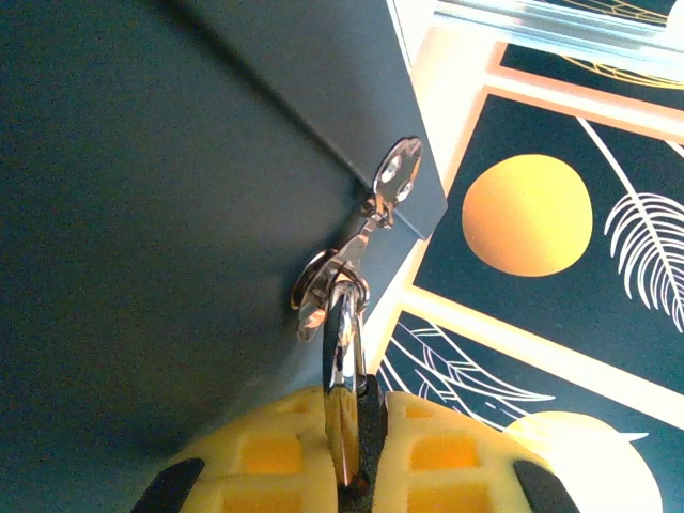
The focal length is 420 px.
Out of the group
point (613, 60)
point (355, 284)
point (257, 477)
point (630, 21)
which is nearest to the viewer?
point (257, 477)

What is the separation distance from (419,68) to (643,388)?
55.1 centimetres

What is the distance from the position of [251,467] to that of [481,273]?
0.597 m

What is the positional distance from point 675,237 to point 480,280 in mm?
257

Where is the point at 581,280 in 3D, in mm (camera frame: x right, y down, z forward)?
(338, 30, 587)

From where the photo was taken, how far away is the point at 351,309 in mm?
78

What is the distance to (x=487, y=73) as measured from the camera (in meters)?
0.624

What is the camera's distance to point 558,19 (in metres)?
0.563

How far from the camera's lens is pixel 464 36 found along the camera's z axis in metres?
0.625

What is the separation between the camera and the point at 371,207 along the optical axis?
98 millimetres

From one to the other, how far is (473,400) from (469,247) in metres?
0.226

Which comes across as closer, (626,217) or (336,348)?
(336,348)

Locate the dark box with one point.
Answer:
(160,214)

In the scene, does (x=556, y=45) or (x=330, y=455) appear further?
(x=556, y=45)

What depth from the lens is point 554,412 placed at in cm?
59.3

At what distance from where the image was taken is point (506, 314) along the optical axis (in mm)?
613

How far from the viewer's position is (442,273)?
63.8 centimetres

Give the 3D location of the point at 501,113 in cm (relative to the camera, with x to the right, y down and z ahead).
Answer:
(23.8, -21.4, 61.8)
